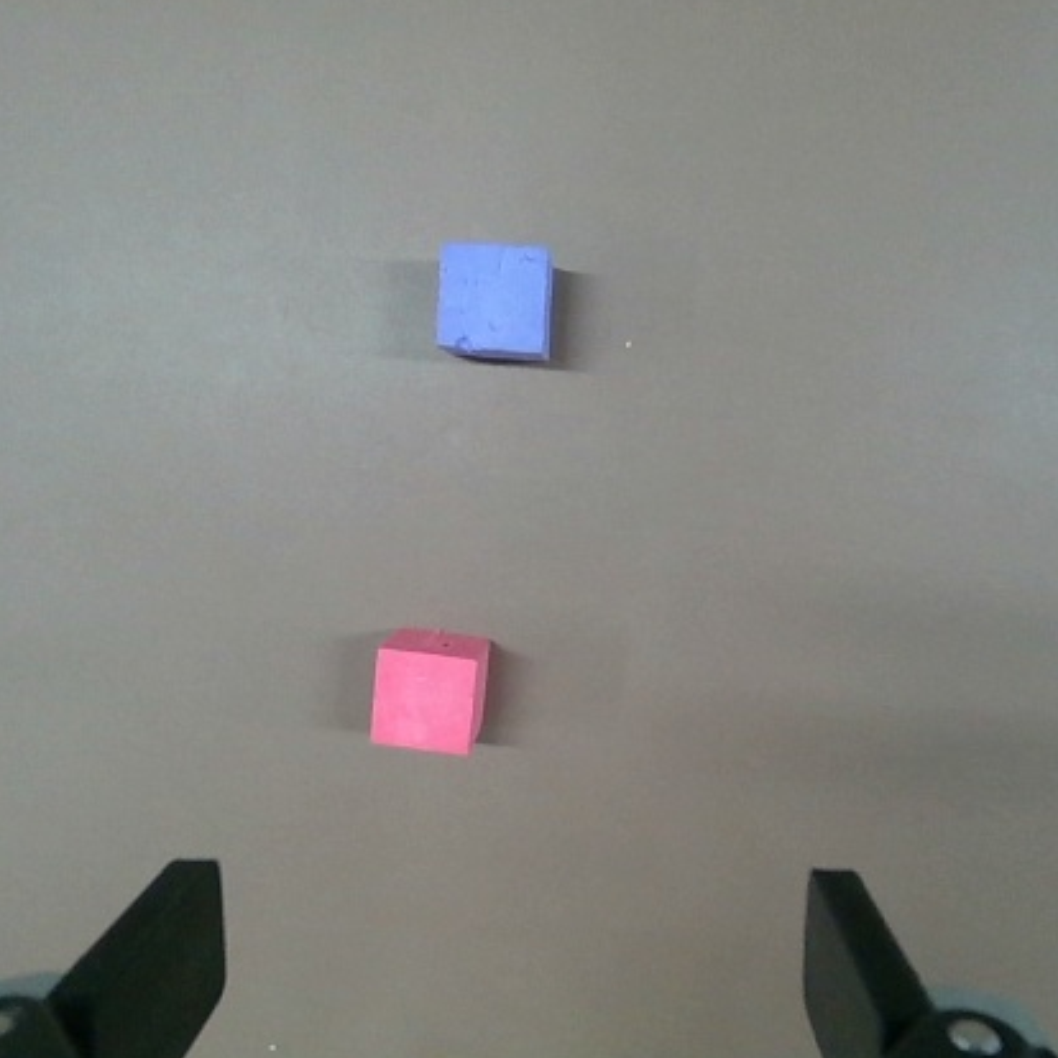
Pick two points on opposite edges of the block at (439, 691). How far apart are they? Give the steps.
Actual size ≈ 6.5 cm
Opposite edges: (376, 683), (485, 697)
Size in pixels = √((485 - 376)² + (697 - 683)²) = 110 px
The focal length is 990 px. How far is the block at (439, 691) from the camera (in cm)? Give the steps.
Depth = focal length × actual size / size in pixels = 990 × 6.5 / 110 = 58.5 cm
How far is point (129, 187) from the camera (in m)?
0.619
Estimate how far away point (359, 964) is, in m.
0.672
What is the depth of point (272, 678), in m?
0.651
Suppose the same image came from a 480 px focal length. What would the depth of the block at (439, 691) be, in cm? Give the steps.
Depth = focal length × actual size / size in pixels = 480 × 6.5 / 110 = 28.4 cm
